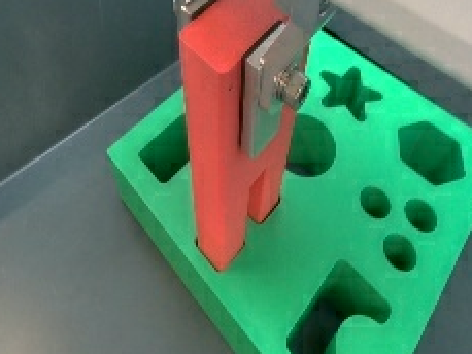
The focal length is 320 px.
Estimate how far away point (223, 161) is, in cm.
14.1
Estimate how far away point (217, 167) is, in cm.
14.4
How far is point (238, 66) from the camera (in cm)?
11.4
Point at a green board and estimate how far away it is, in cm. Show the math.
Position in the image: (328, 303)
Opposite edges: (209, 313), (462, 125)
Size in the image = √((462 − 209)² + (313 − 125)²) = 315 px
True size ≈ 23.6 cm
Distance from the camera = focal length × true size ÷ size in the image = 320 × 23.6 ÷ 315 = 24.0 cm
